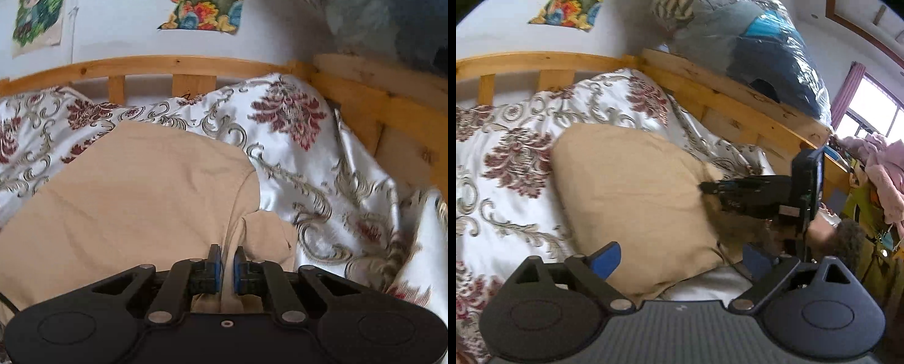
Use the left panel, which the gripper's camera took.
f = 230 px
**Question:** I want the one farther from the camera, the surface at <319, 13> or the tan garment seen at <127, 199>. Reply in plain English.
**Answer:** The surface at <319, 13> is the farther one.

**Question:** Does the surface at <208, 78> lie farther from the camera than the surface at <132, 253>? Reply YES or NO.
**Answer:** YES

**Question:** depth check: the surface at <386, 206> vs the surface at <57, 255>, which is farther
Reply in plain English.
**Answer:** It would be the surface at <386, 206>.

**Question:** Estimate depth: the surface at <276, 140>. Roughly is fine. Reply in plain English.
**Answer:** Maybe 355 mm.

**Question:** the depth at the surface at <168, 234>? Roughly is fine. Reply in plain English.
**Answer:** 150 mm.

